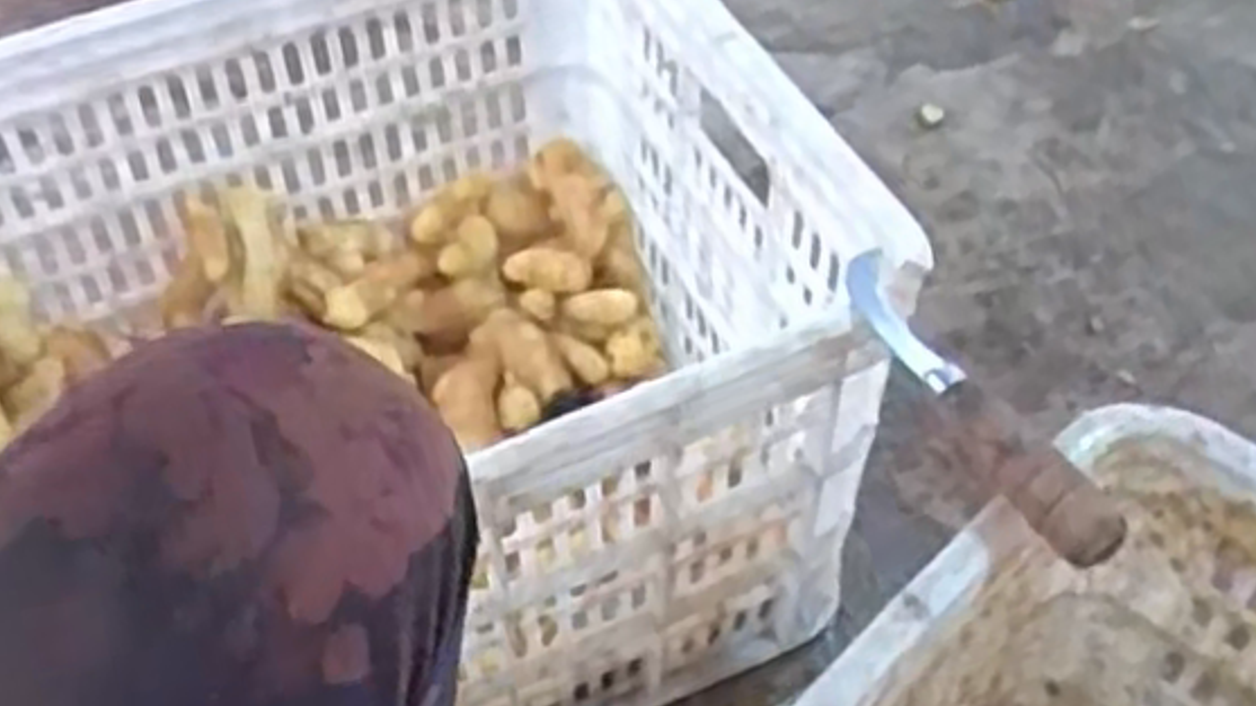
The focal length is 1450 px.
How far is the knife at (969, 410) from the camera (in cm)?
58.0
